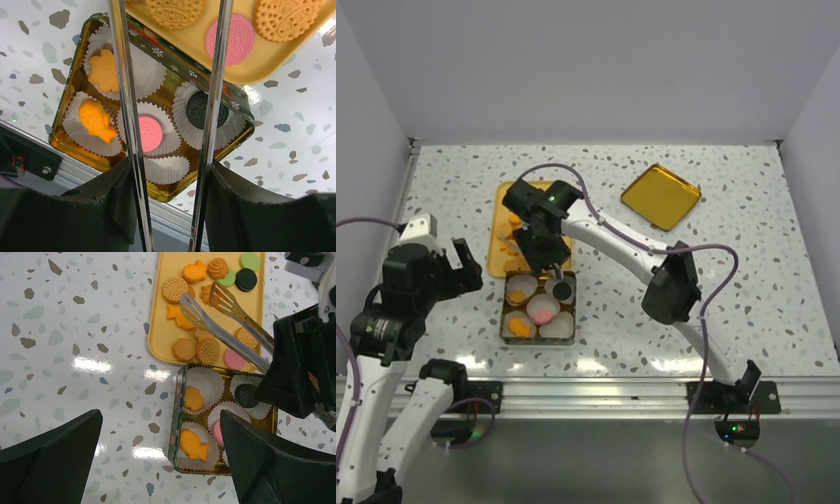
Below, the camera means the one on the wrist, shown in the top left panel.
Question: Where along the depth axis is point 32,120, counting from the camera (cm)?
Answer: It's about 29.8 centimeters away.

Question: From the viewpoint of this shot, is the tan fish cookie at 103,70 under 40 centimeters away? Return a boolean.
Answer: True

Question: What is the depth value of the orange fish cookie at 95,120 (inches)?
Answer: Depth: 9.9 inches.

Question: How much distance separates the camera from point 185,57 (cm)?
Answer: Its depth is about 19.4 centimeters.

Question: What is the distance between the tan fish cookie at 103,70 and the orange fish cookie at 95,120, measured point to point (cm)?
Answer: Best guess: 7.1 centimeters.

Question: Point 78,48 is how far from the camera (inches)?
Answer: Somewhere near 6.5 inches.

